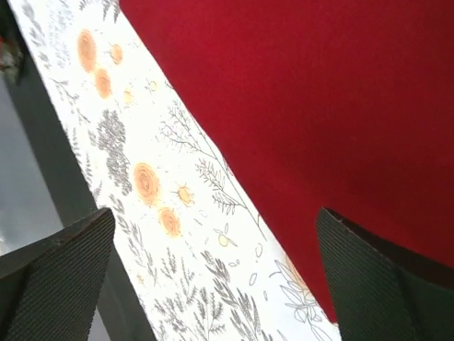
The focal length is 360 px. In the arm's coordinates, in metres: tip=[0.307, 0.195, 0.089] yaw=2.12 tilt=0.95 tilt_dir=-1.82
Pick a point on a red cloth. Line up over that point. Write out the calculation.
Red cloth: pixel (343, 70)
Where the gripper would land: (296, 184)
Gap right in the image ≈ 0.022 m
Gap up in the image ≈ 0.058 m
Image right, in the arm's axes = (cos(yaw), sin(yaw)) = (cos(2.12), sin(2.12)) = (-0.522, 0.853)
Image up, in the arm's axes = (-sin(yaw), cos(yaw)) = (-0.853, -0.522)
Move = gap right × image right + gap up × image up = 0.022 × (-0.522, 0.853) + 0.058 × (-0.853, -0.522) = (-0.061, -0.012) m
Goal = tip + move = (0.307, 0.195) + (-0.061, -0.012) = (0.246, 0.183) m
Length of the move = √((-0.061)² + (-0.012)²) = 0.062 m
Lined up to begin with (within 0.02 m)? 0.062 ≥ 0.02, so no
